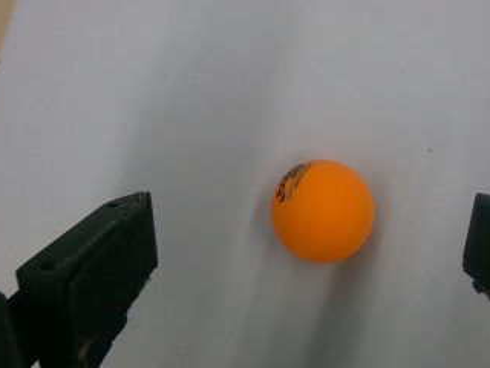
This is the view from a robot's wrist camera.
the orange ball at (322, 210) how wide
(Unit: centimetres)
3.9 centimetres or so.
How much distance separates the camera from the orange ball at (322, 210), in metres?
The orange ball at (322, 210) sits about 0.117 metres away.
